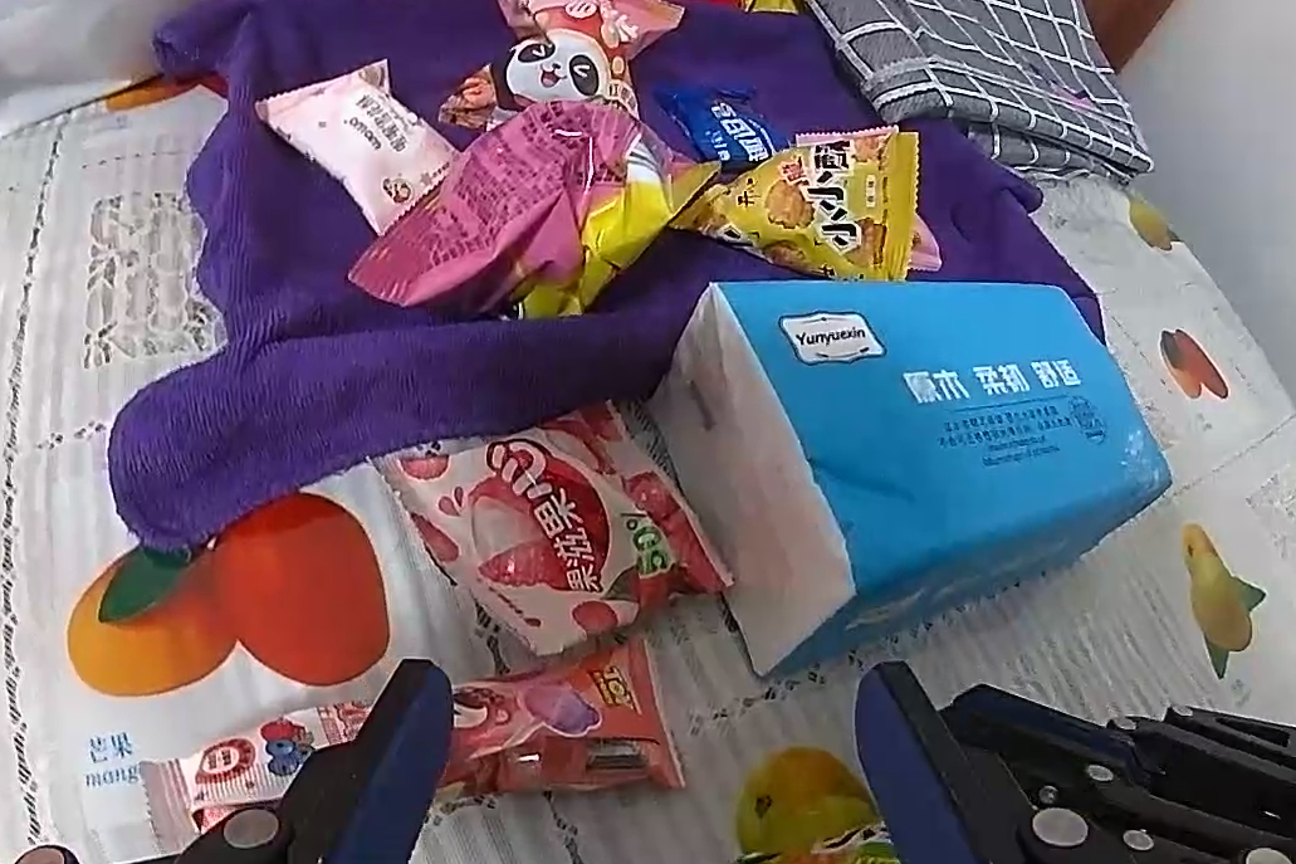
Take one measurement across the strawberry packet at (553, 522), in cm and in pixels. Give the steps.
Actual span: about 5.6 cm
Edge pixels: (517, 433), (602, 639)
Span in pixels = sqrt((602 - 517)^2 + (639 - 433)^2) = 223 px
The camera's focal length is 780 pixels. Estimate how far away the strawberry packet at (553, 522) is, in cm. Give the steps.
Distance = focal length * actual span / span in pixels = 780 * 5.6 / 223 = 19.6 cm
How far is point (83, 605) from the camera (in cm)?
15.2
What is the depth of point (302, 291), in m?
0.177
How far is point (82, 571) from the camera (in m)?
0.156
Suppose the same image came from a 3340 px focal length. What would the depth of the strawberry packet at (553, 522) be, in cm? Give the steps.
Distance = focal length * actual span / span in pixels = 3340 * 5.6 / 223 = 83.9 cm
